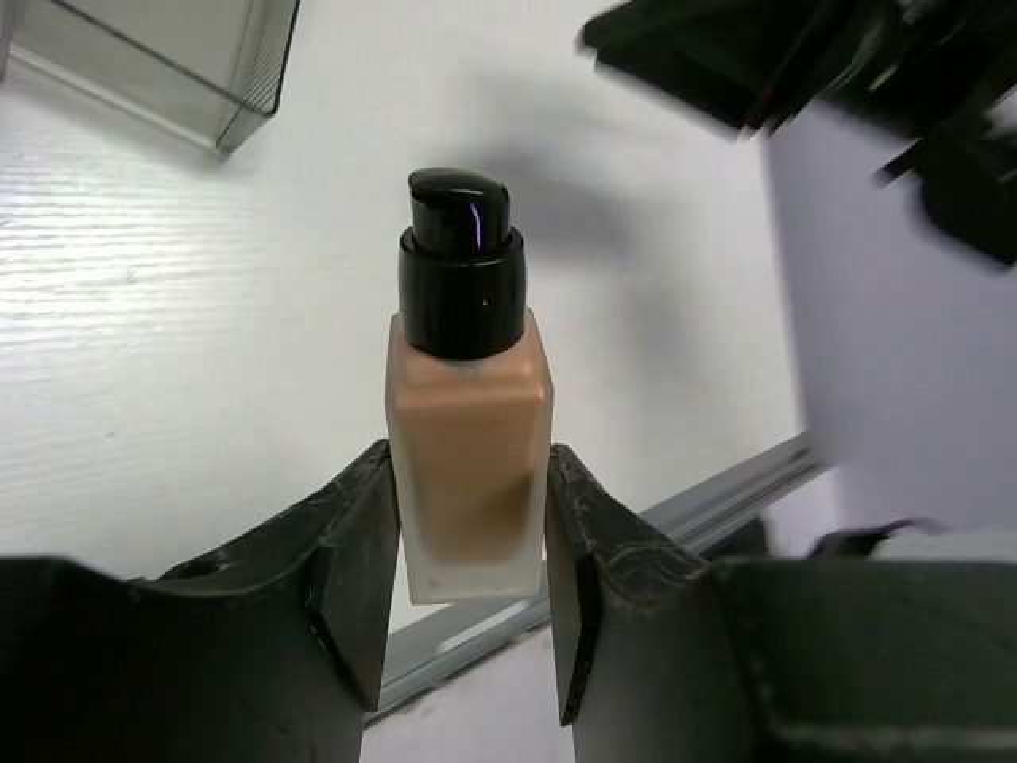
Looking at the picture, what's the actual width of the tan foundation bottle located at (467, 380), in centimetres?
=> 3.1 centimetres
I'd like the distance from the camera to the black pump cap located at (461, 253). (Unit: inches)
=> 4.0 inches
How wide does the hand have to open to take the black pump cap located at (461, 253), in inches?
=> 0.8 inches
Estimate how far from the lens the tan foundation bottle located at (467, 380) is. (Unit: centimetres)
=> 11.4 centimetres
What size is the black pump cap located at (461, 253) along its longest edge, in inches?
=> 1.3 inches
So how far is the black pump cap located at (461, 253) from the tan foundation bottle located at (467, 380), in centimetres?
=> 2.4 centimetres
